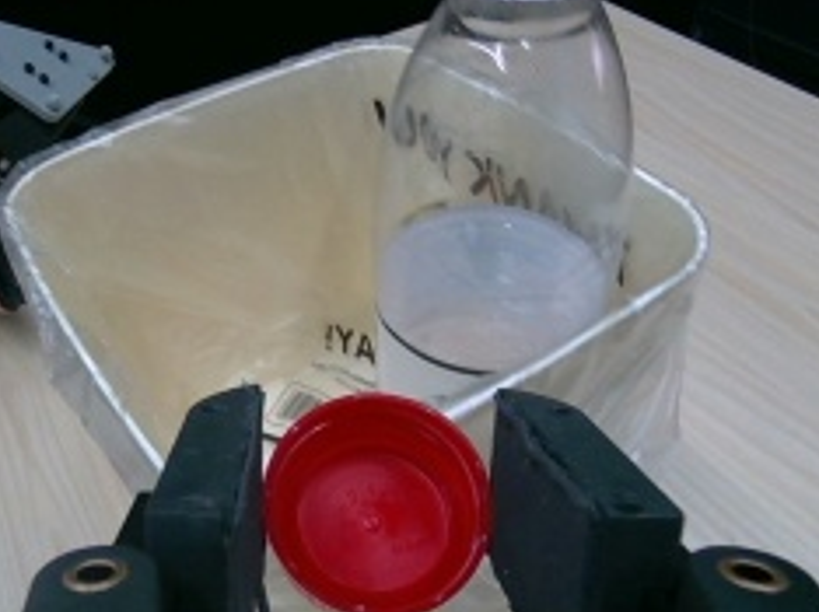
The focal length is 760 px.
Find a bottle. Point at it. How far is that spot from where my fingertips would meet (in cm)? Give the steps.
Where the fingertips would meet: at (374, 442), depth ~ 11.2 cm
Bottle: at (502, 180), depth ~ 16.2 cm
Ahead = object depth - fingertip depth = 16.2 - 11.2 = 5.0 cm
Right of the fingertips ~ 3.1 cm
Down from the fingertips ~ -5.3 cm
Distance = sqrt(ahead**2 + right**2 + down**2) = sqrt(5.0**2 + 3.1**2 + (-5.3)**2) = 7.9 cm
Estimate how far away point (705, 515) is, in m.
0.300
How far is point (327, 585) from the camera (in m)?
0.093
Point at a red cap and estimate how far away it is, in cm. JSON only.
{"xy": [372, 480], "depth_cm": 10.3}
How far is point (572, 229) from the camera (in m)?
0.168
